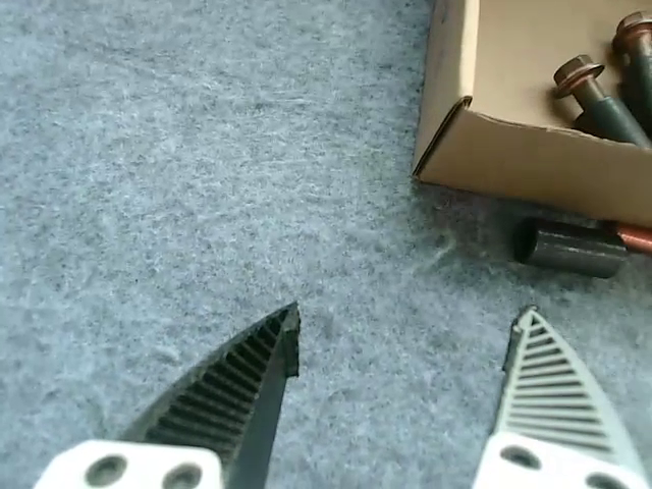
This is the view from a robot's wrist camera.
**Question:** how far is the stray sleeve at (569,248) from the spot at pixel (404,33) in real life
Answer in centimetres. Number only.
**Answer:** 12.0

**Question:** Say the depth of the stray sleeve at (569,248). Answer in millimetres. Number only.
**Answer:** 167

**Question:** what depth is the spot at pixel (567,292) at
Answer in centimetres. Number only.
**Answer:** 17.6

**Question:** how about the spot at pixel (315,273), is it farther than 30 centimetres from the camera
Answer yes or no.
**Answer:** No

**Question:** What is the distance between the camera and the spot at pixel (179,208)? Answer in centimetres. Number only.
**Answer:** 17.3

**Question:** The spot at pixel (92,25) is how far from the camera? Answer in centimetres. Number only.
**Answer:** 19.8

